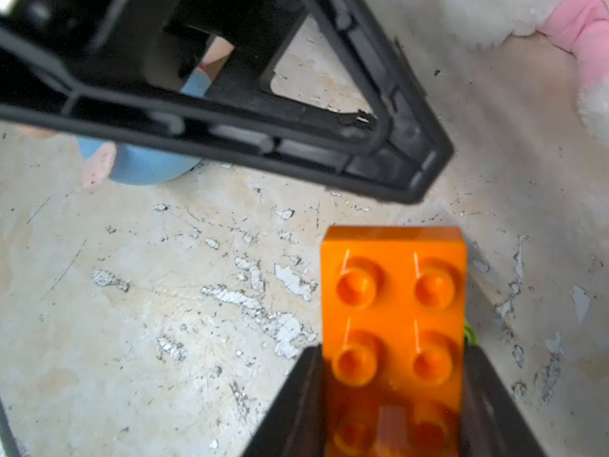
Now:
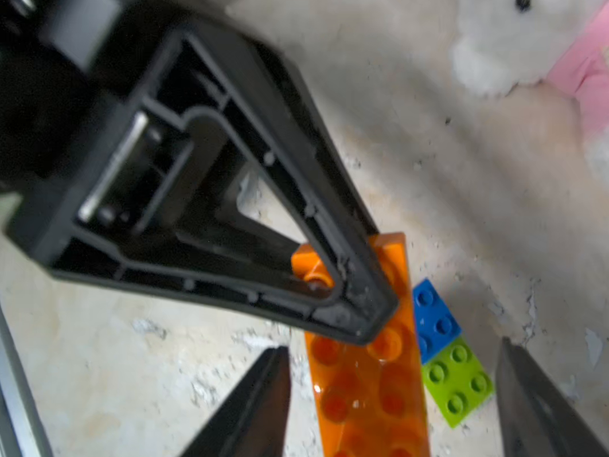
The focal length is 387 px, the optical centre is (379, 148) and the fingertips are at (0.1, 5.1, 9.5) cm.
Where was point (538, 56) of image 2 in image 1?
[537, 0]
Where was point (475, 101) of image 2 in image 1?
[466, 52]
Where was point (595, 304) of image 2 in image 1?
[584, 262]
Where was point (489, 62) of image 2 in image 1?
[484, 8]
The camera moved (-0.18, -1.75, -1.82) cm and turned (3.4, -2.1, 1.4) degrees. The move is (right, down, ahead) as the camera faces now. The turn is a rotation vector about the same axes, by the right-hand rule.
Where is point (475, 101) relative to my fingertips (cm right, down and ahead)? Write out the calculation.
Same point in image 1: (466, 52)
Lens distortion: small, but non-square pixels can throw off triangulation
Depth by eye ≈ 32.4 cm
Right of the camera ≈ 8.0 cm
Down from the camera ≈ -3.7 cm
From the fingertips = (right, down, depth) - fingertips = (8.0, -3.7, 32.4) - (0.1, 5.1, 9.5) = (7.9, -8.8, 22.9) cm
Is that point where the fingertips would close? no
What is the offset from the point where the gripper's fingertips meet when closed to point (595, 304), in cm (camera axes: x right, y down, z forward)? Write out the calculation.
Same point in image 1: (584, 262)
Lens distortion: small, but non-square pixels can throw off triangulation
Depth by eye ≈ 25.5 cm
Right of the camera ≈ 14.2 cm
Down from the camera ≈ 9.6 cm
From the fingertips = (right, down, depth) - fingertips = (14.2, 9.6, 25.5) - (0.1, 5.1, 9.5) = (14.1, 4.5, 16.0) cm
Is that point where the fingertips would close? no
